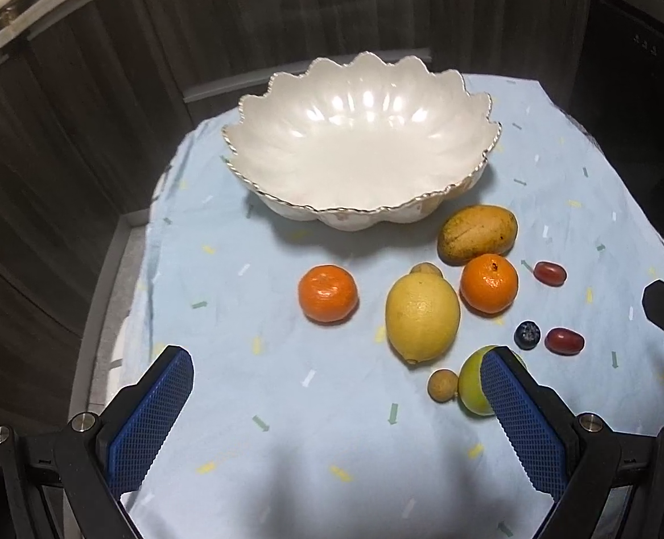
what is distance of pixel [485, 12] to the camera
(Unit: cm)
Around 55.8 cm
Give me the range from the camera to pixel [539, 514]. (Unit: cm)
Around 16.3 cm
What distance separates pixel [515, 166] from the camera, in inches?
Around 13.6 in
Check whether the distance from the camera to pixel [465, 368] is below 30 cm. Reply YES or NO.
YES
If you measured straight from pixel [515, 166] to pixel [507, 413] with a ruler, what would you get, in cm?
Around 34.3 cm
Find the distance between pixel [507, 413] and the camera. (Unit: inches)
Around 3.4 in
